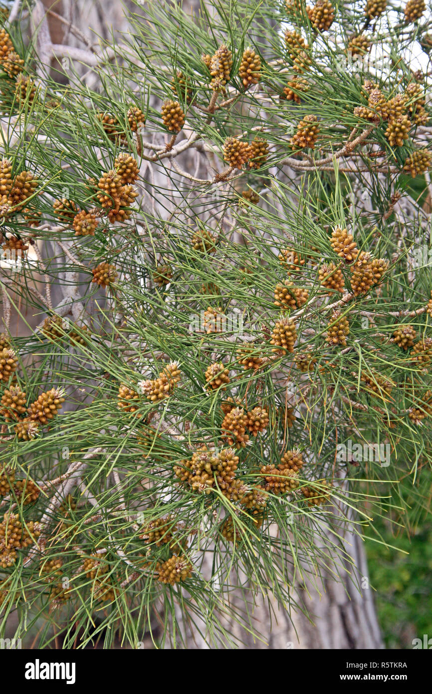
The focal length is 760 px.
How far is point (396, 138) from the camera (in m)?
0.63
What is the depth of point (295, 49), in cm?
67.1
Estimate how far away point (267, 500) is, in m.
0.59
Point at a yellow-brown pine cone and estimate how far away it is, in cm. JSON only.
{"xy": [220, 68], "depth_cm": 64.6}
